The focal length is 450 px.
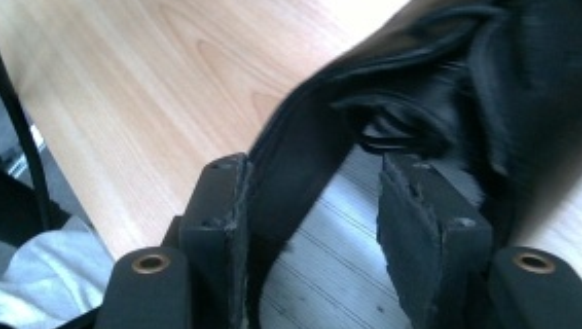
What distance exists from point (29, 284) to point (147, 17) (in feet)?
0.627

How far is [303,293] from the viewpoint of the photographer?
0.701 feet

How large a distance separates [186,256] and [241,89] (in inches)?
7.81

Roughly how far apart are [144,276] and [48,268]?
26.6cm

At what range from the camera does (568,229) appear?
18.3 cm

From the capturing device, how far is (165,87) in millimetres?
282

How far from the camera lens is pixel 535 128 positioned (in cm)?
13.5

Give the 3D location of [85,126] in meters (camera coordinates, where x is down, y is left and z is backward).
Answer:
(-0.026, 0.140, -0.299)

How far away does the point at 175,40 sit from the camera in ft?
0.951

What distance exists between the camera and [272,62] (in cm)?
25.7

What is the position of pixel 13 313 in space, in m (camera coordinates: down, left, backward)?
(0.081, 0.151, -0.237)

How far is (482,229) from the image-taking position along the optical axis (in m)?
0.073

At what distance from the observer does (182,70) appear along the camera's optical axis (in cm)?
28.1

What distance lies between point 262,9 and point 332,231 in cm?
14.3

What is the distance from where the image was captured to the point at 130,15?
0.313 meters

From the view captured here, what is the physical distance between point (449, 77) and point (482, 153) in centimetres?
2.9

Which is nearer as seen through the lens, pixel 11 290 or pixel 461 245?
pixel 461 245

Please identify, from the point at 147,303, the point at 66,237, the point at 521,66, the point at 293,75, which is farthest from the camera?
the point at 66,237

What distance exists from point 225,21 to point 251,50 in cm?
3.2

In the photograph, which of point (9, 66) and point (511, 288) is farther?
point (9, 66)

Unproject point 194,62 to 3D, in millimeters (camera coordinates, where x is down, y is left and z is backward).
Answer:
(-64, 61, -279)

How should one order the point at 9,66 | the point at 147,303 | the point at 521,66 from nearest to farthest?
the point at 147,303
the point at 521,66
the point at 9,66

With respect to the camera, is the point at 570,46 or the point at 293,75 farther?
the point at 293,75
